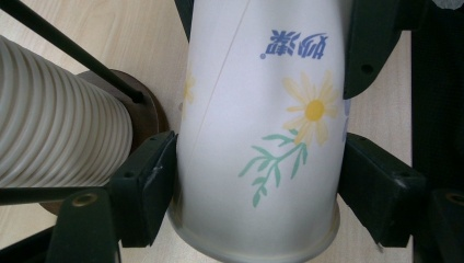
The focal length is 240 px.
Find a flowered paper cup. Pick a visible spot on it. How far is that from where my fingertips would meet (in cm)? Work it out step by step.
Where the fingertips would meet: at (252, 147), depth ≈ 11.4 cm
Flowered paper cup: at (253, 210), depth ≈ 6.0 cm
Ahead = object depth - fingertip depth = 6.0 - 11.4 = -5.4 cm
Right of the fingertips ≈ -0.4 cm
Down from the fingertips ≈ 1.3 cm
Straight-line distance = √(ahead² + right² + down²) = √((-5.4)² + (-0.4)² + 1.3²) = 5.6 cm
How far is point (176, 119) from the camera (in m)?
0.171
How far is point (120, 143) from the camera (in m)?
0.148
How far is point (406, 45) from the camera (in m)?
0.158
